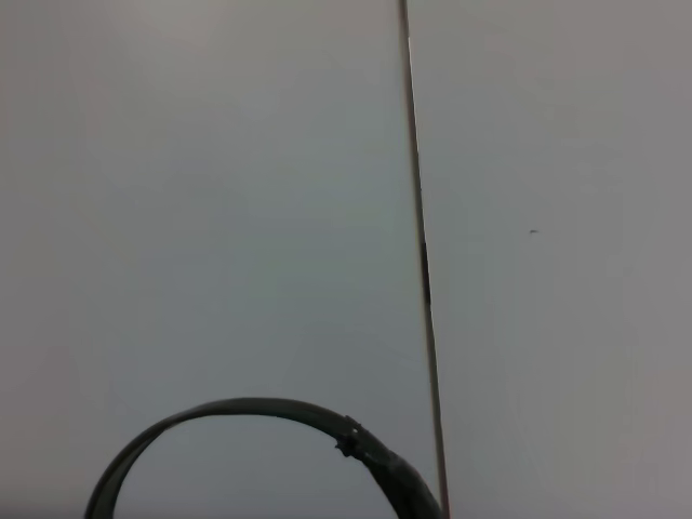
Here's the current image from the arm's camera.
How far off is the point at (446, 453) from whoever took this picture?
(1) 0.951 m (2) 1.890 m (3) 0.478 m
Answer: (3) 0.478 m
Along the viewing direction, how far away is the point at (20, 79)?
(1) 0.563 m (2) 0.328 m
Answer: (1) 0.563 m
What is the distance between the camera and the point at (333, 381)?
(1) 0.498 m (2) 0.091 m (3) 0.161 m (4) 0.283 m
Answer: (1) 0.498 m
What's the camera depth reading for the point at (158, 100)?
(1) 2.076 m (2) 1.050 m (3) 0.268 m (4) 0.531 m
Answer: (4) 0.531 m
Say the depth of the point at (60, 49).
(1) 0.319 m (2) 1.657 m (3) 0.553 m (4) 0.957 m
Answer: (3) 0.553 m
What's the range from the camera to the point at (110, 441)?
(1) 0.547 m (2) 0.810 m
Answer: (1) 0.547 m
